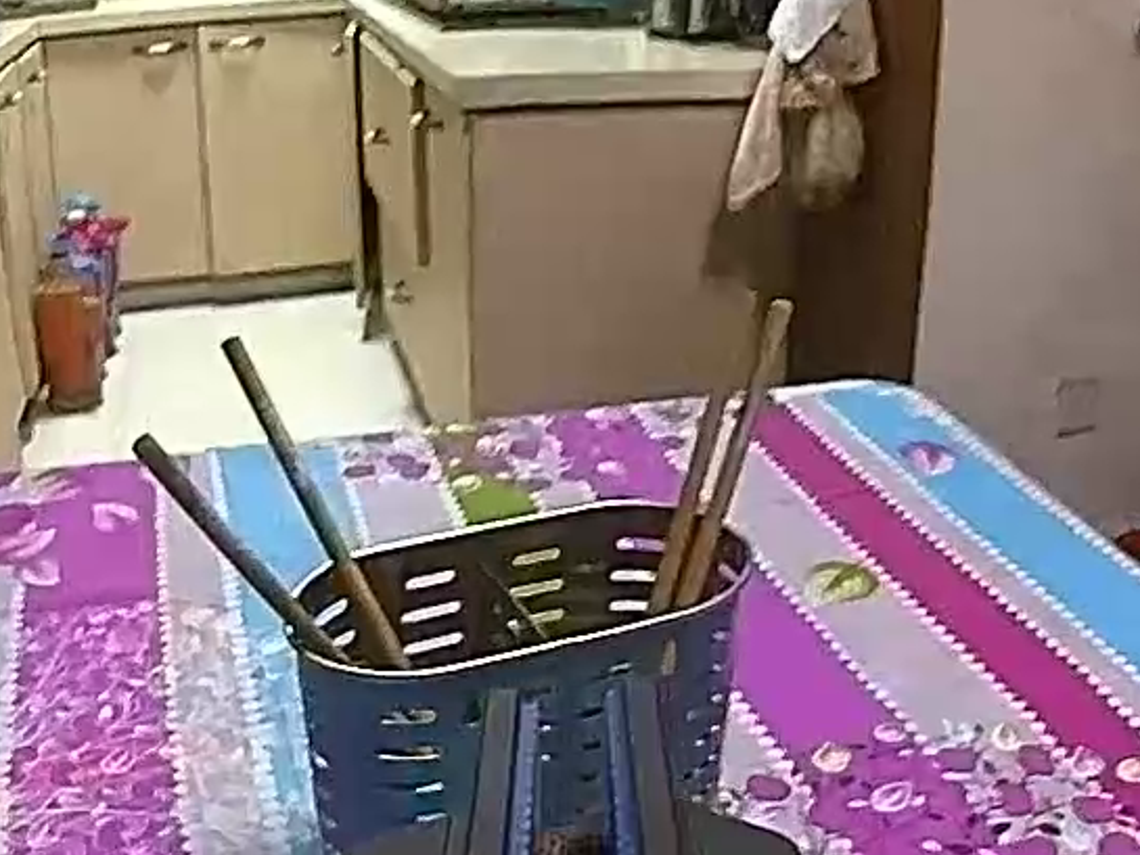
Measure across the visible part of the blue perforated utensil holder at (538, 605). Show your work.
Real size ≈ 13.6 cm
Edges: (302, 697), (731, 654)
Size in pixels = √((731 - 302)² + (697 - 654)²) = 431 px
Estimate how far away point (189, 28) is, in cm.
302.8
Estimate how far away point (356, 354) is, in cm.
299.8
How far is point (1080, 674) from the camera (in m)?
0.584
